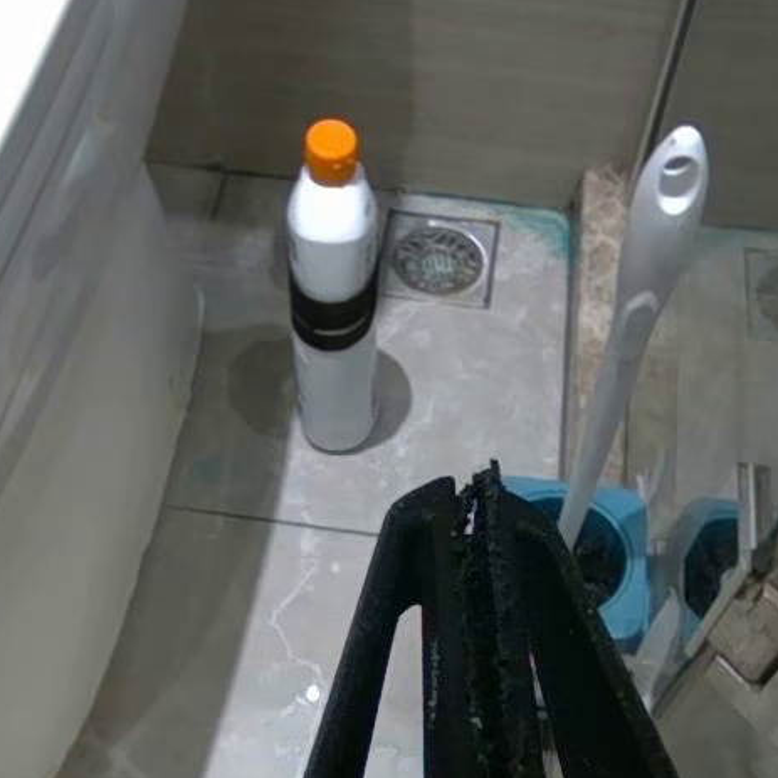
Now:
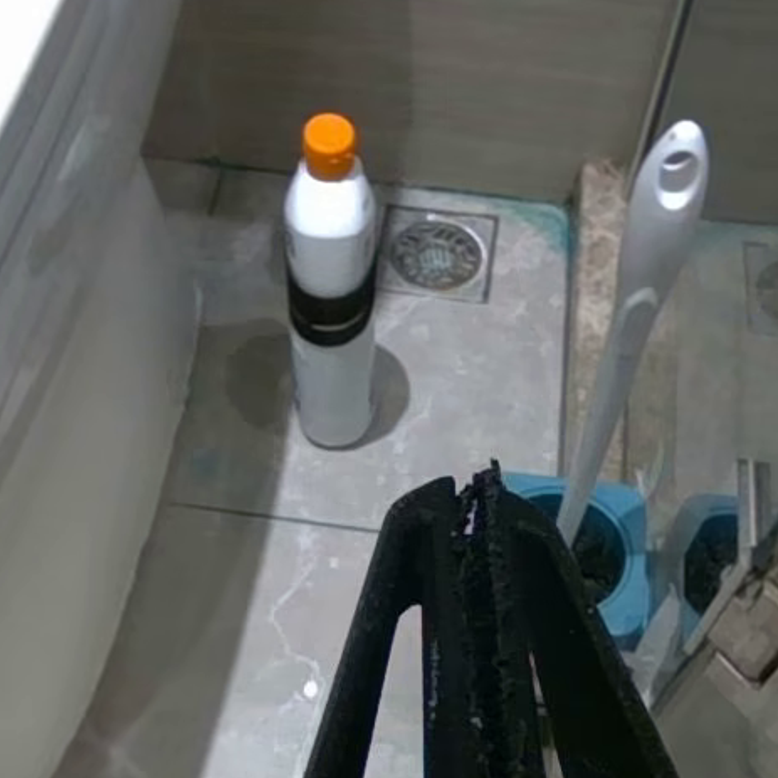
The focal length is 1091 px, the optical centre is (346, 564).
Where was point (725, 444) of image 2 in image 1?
[725, 448]
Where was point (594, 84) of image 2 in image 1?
[595, 90]
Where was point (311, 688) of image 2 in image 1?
[313, 691]
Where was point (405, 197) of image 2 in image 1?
[407, 203]
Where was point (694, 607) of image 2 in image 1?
[695, 610]
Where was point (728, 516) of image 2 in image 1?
[728, 520]
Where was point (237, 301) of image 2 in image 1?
[239, 306]
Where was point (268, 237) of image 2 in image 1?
[270, 243]
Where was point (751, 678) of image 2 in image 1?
[752, 680]
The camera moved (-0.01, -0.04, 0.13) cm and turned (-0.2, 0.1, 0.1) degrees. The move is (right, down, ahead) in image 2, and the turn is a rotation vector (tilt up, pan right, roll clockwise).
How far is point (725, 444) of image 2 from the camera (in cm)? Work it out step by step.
Match in image 1: (725, 448)
Lens distortion: small
With the camera's turn undone = (725, 448) rotated by (0.2, -0.1, -0.1) degrees = (723, 444)
Parallax in x = 723 − 725 = -2 px, too small to triangulate
Depth by eye ≈ 48.8 cm
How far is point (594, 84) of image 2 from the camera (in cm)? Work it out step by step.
Match in image 1: (595, 90)
Lens distortion: small
With the camera's turn undone = (595, 90) rotated by (0.2, -0.1, -0.1) degrees = (593, 85)
Parallax in x = 593 − 594 = -1 px, too small to triangulate
Depth by eye ≈ 83.7 cm
